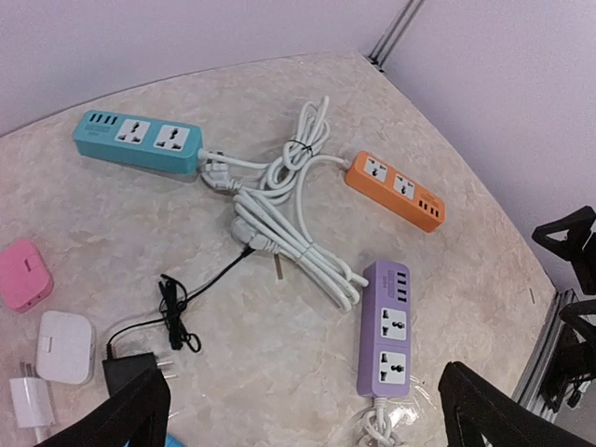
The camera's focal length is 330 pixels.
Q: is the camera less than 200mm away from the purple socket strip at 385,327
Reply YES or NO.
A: NO
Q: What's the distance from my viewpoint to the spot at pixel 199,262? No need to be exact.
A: 33cm
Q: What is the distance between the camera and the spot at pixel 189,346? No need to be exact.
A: 29cm
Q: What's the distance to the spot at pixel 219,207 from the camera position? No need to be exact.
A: 37cm
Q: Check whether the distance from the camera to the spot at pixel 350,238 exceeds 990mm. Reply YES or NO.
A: NO
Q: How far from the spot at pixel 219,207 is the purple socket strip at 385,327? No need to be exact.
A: 23cm
